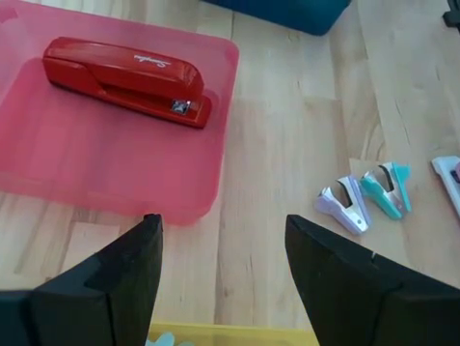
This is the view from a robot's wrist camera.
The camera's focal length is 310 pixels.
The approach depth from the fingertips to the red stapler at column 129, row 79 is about 222mm.
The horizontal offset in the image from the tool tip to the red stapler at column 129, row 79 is 78mm left.
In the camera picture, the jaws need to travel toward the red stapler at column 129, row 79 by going up.
